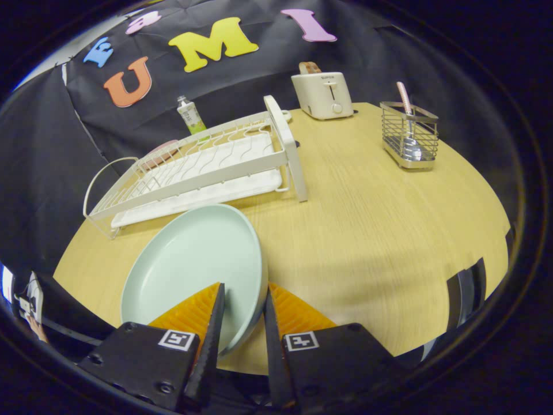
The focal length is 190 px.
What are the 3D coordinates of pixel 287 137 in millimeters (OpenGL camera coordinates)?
(12, 79, -171)

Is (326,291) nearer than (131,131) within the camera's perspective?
Yes

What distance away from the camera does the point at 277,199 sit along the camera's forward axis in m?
0.254

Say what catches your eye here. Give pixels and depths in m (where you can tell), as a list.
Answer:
- white dish rack (203, 166): 0.392 m
- spoon (405, 101)
- metal wire basket (409, 138)
- wooden table (382, 231): 0.177 m
- small green-and-white bottle (190, 115): 0.495 m
- pale green plate (192, 265)

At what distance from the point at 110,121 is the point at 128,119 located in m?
0.139

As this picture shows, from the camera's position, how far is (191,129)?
1.763ft

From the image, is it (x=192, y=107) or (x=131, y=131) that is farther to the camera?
(x=131, y=131)

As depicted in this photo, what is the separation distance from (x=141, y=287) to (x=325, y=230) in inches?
9.32

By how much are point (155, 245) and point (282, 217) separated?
0.171m

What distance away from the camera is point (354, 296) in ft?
0.411

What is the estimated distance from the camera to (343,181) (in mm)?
260

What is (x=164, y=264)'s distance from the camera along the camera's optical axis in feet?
0.620

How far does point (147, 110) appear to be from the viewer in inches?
24.38

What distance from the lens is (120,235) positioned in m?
0.269

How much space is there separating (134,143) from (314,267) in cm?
109.1

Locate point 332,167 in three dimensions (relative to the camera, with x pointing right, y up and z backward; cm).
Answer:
(9.5, 7.6, -29.4)

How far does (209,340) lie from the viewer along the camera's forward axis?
62 mm

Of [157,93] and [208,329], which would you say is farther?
[157,93]
